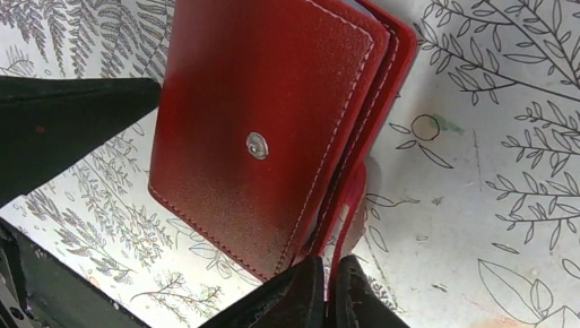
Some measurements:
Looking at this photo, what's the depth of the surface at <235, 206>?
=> About 175 millimetres.
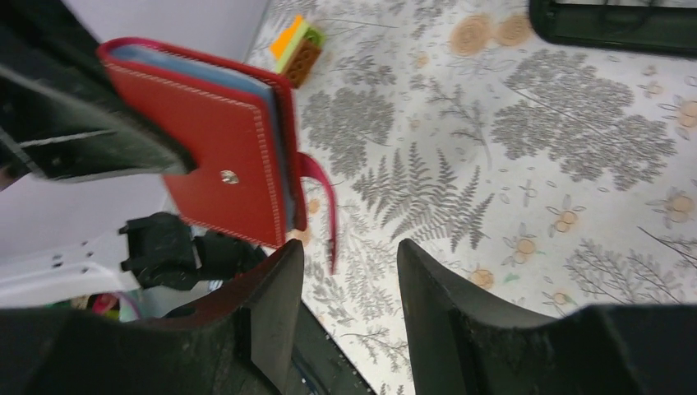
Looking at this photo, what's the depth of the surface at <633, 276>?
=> About 228 millimetres.
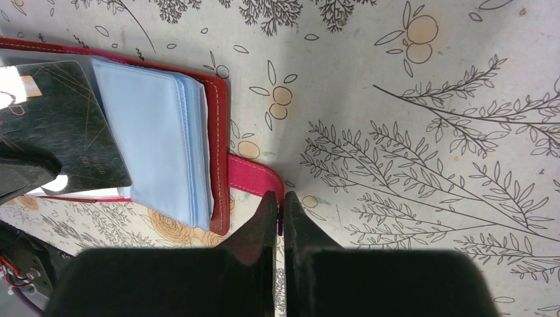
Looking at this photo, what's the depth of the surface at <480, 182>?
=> About 119 millimetres.
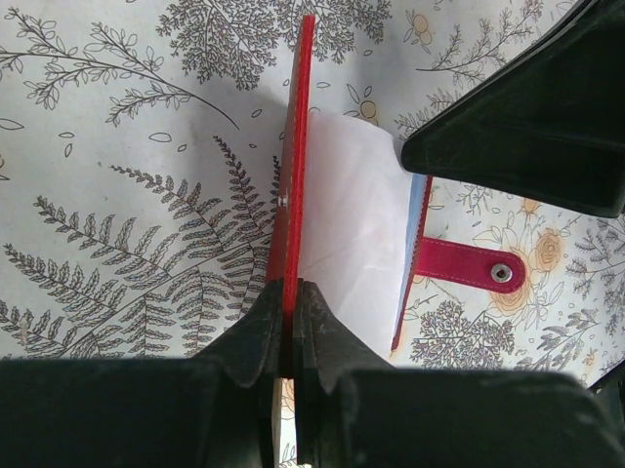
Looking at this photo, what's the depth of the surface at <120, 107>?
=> About 160 millimetres.
